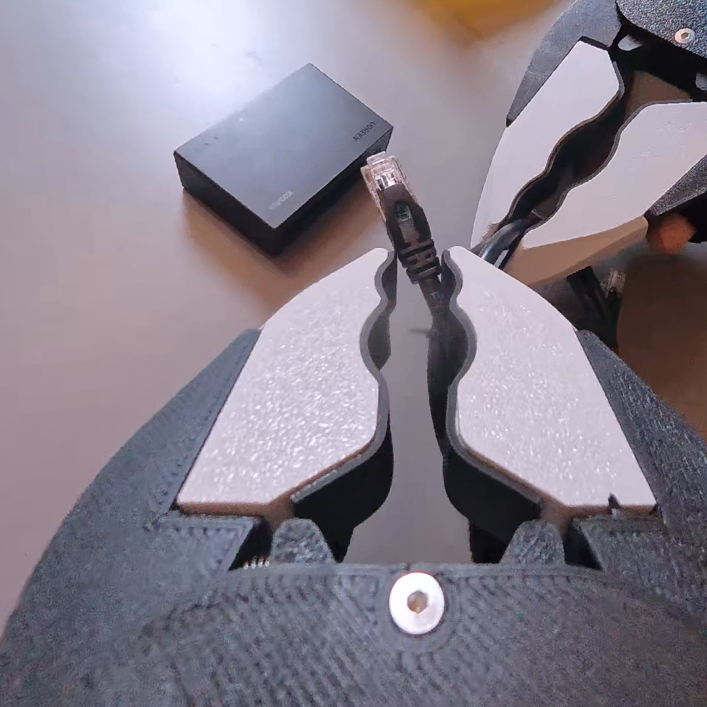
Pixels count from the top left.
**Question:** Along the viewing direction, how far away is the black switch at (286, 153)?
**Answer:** 19.5cm

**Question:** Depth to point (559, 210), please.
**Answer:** 14.5cm

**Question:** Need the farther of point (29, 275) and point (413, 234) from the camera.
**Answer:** point (29, 275)

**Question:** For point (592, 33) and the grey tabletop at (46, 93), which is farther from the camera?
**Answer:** the grey tabletop at (46, 93)

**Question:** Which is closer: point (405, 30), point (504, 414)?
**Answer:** point (504, 414)

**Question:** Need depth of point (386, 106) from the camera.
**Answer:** 24.2cm

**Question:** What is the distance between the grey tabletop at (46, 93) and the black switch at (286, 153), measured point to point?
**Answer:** 11.2cm

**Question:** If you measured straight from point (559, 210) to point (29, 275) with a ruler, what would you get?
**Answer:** 19.6cm

